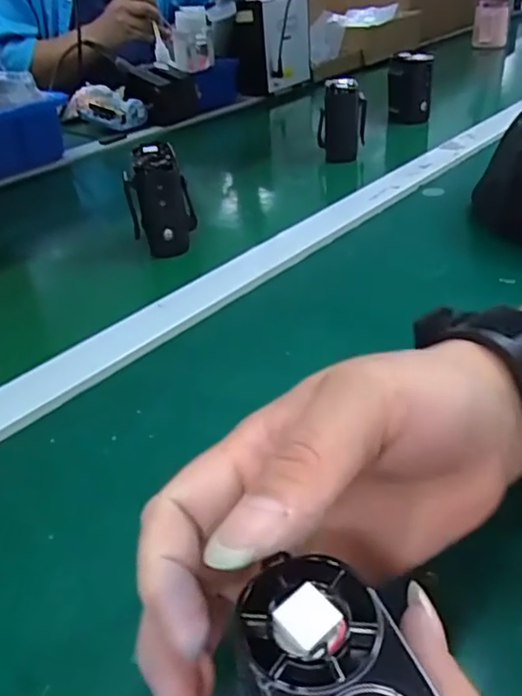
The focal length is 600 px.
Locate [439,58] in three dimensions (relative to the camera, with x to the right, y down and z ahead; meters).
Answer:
(0.395, -0.640, 1.332)

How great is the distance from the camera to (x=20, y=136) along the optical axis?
2.461ft

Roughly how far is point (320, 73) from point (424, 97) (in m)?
0.348

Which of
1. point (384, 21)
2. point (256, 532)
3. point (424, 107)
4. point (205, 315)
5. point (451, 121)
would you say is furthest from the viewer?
point (451, 121)

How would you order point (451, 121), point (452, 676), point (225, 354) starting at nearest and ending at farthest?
point (452, 676) → point (225, 354) → point (451, 121)

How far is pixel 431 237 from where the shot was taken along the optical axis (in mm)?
514

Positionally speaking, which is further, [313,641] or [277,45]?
[277,45]

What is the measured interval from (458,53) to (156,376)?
1279mm

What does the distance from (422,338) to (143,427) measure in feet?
0.575

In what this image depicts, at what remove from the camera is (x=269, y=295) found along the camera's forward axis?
446mm

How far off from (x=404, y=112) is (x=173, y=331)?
58.8 cm

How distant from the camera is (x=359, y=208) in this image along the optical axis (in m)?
0.572

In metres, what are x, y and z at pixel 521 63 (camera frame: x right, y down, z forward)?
(0.549, -0.601, 1.273)

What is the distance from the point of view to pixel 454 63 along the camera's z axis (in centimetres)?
132.4

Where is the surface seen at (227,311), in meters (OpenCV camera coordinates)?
(-0.025, -0.027, 0.437)

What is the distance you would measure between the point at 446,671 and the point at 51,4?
1.411 metres

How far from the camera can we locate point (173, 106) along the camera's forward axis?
3.116 ft

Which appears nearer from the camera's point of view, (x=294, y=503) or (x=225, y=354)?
(x=294, y=503)

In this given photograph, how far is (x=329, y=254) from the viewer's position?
500mm

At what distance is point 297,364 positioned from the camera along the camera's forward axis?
37.6cm

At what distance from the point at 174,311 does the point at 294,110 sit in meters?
0.749

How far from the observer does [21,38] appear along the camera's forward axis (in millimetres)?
1208

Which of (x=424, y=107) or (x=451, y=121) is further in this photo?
(x=451, y=121)
